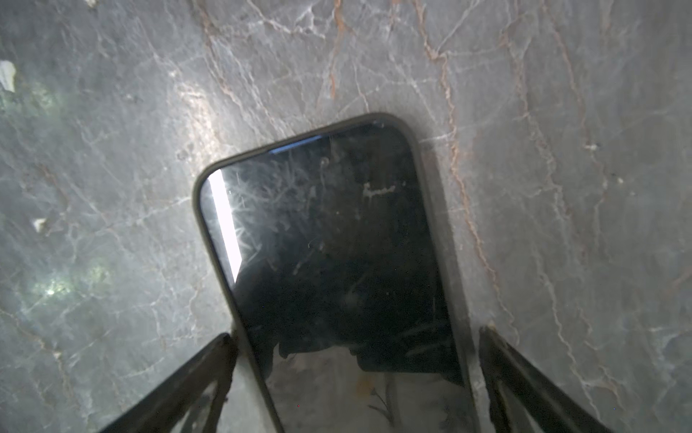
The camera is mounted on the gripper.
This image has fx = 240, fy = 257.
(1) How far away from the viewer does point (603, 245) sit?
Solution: 9.1cm
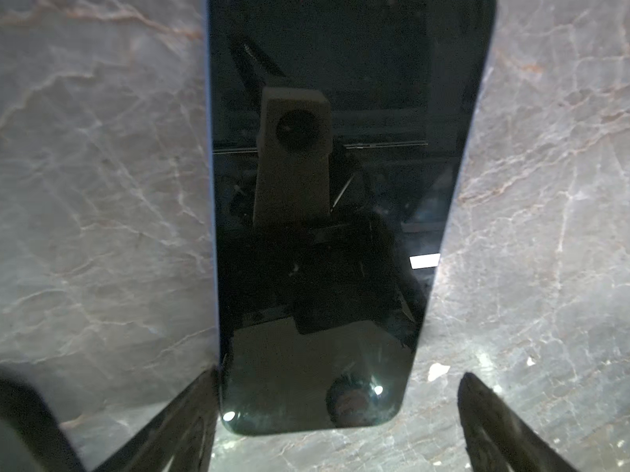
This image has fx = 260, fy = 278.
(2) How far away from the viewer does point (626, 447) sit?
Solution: 15.0cm
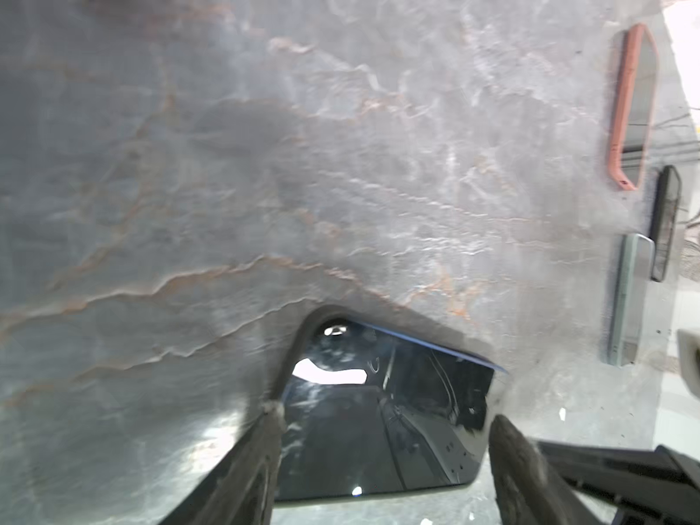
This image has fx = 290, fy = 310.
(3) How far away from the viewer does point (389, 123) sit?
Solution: 13.6cm
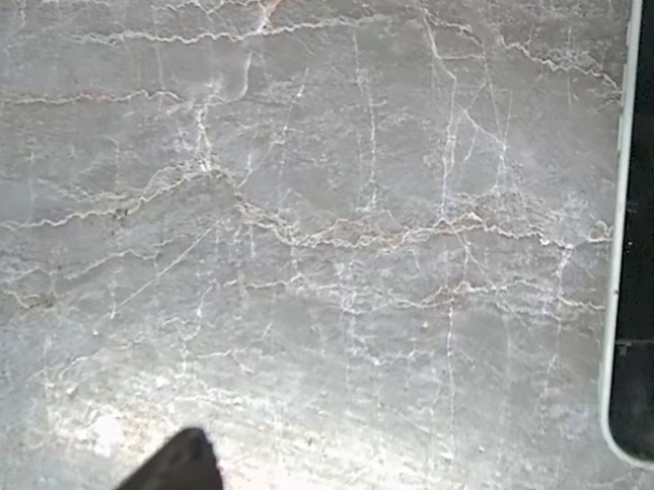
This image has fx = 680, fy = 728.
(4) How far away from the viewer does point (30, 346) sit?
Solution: 25.8cm
